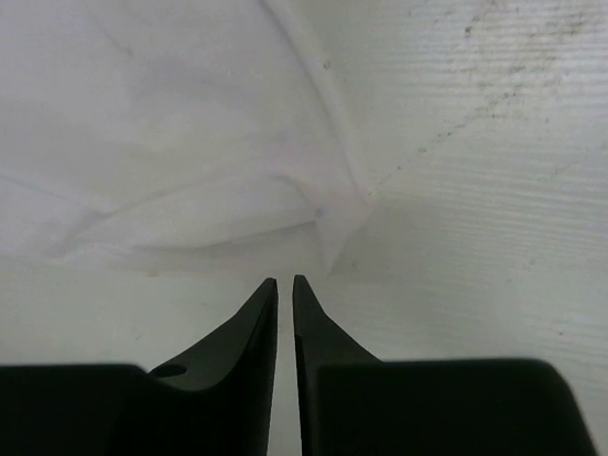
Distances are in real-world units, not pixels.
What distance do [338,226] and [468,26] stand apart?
96 millimetres

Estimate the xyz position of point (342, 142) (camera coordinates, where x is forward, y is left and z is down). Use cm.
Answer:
(19.0, -1.7, -3.7)

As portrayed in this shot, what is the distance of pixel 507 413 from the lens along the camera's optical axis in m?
0.031

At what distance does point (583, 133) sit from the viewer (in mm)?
166

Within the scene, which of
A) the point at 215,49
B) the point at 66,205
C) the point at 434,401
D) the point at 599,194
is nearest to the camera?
the point at 434,401

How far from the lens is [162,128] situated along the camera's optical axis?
0.690ft

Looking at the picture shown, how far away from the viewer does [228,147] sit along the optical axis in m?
0.203

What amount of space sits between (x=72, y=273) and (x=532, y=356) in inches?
9.34

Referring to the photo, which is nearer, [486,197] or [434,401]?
[434,401]

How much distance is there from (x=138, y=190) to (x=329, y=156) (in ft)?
0.330

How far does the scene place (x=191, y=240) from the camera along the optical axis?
217 mm

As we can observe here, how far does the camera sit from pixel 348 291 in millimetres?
201

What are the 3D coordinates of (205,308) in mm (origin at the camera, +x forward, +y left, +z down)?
(222, 51, 42)

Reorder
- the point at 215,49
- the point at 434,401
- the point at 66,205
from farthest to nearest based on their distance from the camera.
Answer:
the point at 66,205 → the point at 215,49 → the point at 434,401

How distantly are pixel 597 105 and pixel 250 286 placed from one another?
16.4cm

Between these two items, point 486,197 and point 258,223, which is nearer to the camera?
point 486,197

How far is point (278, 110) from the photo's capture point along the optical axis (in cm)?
19.4

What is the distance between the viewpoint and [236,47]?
194 millimetres

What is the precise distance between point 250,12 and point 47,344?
220 mm

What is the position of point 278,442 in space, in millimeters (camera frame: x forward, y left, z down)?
(226, 14, 113)

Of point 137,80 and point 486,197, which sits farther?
point 137,80

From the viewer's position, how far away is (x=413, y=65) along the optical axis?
0.580 ft

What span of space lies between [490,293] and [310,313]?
0.358 feet
